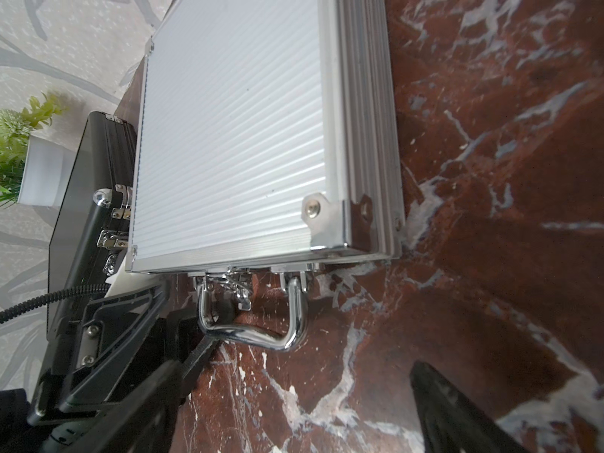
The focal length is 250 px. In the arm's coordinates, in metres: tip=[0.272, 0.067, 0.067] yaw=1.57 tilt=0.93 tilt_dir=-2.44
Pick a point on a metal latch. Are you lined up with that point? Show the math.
Metal latch: pixel (111, 239)
Where the gripper would land if lowered vertically: (365, 346)
Gap right in the image ≈ -0.309 m
Gap up in the image ≈ 0.078 m
Image right, in the arm's axes = (cos(yaw), sin(yaw)) = (cos(1.57), sin(1.57)) = (0.001, 1.000)
Image up, in the arm's axes = (-sin(yaw), cos(yaw)) = (-1.000, 0.001)
Move = gap right * image right + gap up * image up = -0.309 * (0.001, 1.000) + 0.078 * (-1.000, 0.001) = (-0.078, -0.309) m
Goal = tip + move = (0.272, 0.067) + (-0.078, -0.309) = (0.194, -0.242) m
Distance to move = sqrt((-0.078)^2 + (-0.309)^2) = 0.319 m
Lined up (within 0.02 m)? 0.319 >= 0.02, so no
